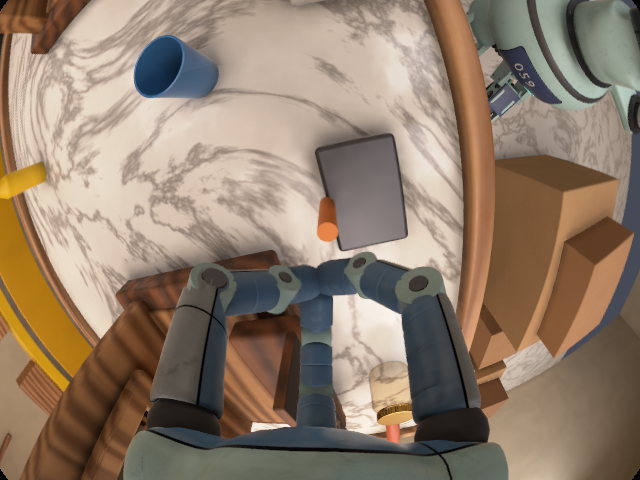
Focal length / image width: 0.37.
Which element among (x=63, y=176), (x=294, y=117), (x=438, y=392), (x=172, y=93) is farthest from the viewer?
(x=63, y=176)

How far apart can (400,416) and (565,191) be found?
33.01 inches

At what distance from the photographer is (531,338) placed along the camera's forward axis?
0.781 meters

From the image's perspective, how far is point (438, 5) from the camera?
151 mm

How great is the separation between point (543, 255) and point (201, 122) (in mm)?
1114

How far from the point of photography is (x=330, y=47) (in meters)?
0.210

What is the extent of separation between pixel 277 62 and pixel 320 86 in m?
0.060

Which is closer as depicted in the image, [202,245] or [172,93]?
[172,93]

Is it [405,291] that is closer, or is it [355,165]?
[405,291]

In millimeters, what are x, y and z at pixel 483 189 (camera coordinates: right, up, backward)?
(207, 64, -247)

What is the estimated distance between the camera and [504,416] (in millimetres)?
1853

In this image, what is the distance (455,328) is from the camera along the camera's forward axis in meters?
0.056

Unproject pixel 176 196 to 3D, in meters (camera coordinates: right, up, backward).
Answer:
(-0.206, 0.062, -0.294)

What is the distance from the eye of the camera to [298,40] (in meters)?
0.206

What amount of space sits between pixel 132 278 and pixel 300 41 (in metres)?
0.495

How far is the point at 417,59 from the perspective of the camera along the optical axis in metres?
0.209

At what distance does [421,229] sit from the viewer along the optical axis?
0.306 metres

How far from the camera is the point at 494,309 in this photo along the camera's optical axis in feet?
3.508

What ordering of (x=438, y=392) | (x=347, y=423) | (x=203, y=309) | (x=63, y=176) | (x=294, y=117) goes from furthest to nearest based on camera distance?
(x=347, y=423) > (x=63, y=176) > (x=294, y=117) > (x=203, y=309) > (x=438, y=392)

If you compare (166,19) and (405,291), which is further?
(166,19)

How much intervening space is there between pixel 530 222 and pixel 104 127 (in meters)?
1.292

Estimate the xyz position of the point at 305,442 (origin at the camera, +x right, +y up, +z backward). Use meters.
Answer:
(-0.002, -0.025, -0.022)

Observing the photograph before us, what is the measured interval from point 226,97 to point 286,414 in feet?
1.134
